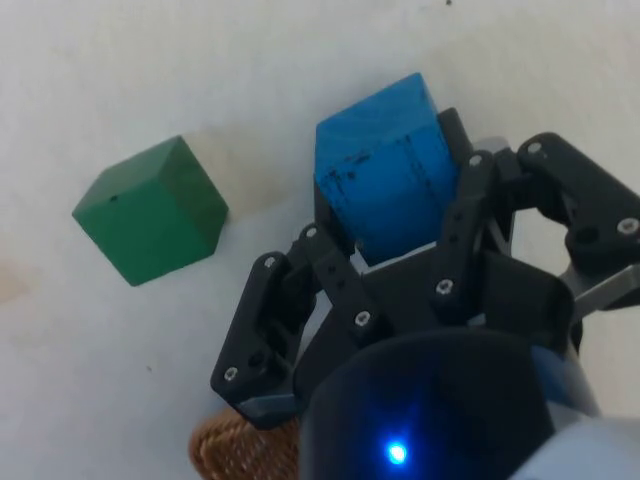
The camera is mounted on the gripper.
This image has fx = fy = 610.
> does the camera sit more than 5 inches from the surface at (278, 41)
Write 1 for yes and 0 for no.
1
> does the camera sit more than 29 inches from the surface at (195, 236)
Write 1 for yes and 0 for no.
0
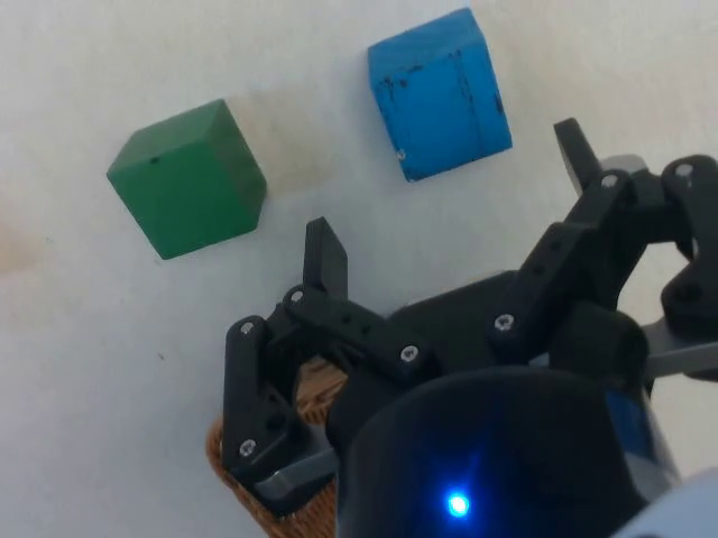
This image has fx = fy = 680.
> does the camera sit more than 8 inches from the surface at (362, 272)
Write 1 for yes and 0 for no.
1
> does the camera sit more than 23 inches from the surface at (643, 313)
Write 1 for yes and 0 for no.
0
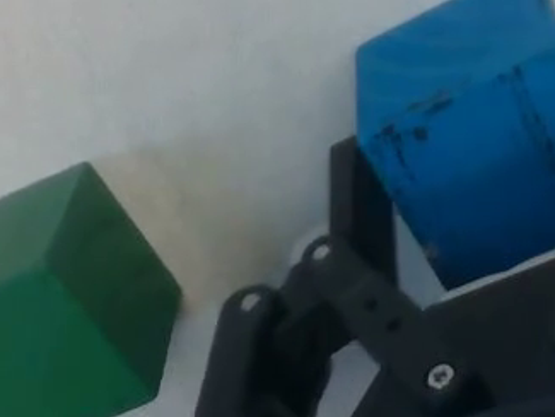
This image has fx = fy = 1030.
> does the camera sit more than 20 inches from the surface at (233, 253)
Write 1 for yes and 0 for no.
0
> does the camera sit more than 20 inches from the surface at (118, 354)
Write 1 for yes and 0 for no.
0
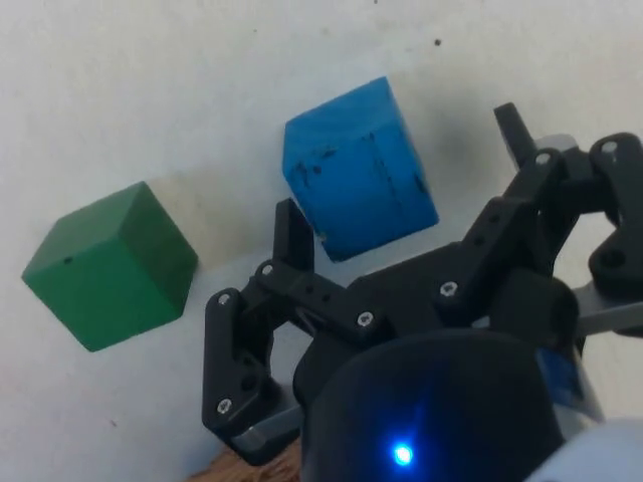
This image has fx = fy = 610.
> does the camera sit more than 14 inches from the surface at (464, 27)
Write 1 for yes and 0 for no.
0
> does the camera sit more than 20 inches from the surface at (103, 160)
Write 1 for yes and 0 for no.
0
